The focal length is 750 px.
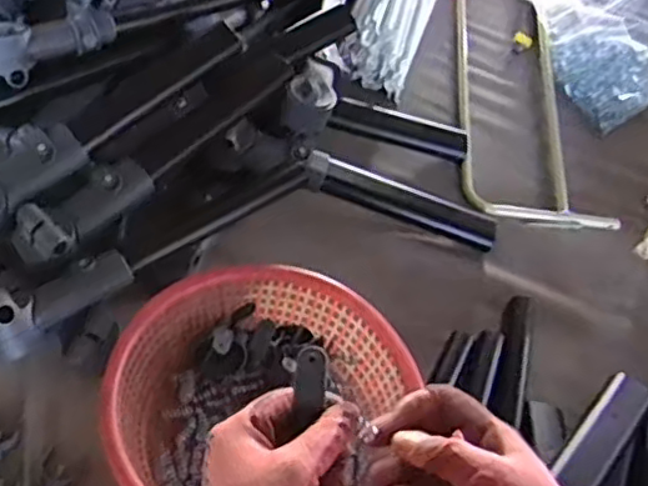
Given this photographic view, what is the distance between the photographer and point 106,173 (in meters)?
0.823

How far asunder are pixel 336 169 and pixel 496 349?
0.292 metres

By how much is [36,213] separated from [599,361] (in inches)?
26.31

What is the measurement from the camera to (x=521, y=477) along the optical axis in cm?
43.0

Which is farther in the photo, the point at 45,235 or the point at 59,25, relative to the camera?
the point at 59,25

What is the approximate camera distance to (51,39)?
86.2 centimetres

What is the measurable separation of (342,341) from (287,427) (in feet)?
1.205

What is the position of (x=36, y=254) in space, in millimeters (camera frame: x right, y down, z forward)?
(-306, 12, 771)

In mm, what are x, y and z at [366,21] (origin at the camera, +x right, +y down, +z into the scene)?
(61, -325, 1110)

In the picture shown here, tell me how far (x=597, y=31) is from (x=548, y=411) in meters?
0.694

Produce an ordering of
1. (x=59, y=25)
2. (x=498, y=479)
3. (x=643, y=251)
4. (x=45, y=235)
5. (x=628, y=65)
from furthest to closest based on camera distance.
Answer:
(x=628, y=65) > (x=643, y=251) > (x=59, y=25) > (x=45, y=235) > (x=498, y=479)

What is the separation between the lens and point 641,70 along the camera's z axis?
48.68 inches

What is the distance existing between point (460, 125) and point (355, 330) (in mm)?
453

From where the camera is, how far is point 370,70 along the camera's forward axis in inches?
44.39

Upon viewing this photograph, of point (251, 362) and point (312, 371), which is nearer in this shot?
point (312, 371)

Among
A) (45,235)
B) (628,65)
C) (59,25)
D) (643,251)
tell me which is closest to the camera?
(45,235)

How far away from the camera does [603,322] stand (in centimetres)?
95.5

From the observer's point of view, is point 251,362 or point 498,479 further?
point 251,362

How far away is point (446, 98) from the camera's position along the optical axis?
1148 millimetres

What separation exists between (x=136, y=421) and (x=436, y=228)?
0.461 m

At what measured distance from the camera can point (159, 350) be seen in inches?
30.02

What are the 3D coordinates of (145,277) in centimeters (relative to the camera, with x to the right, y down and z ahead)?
(-20.5, 4.0, 84.1)

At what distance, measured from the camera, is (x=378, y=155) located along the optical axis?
3.407 ft
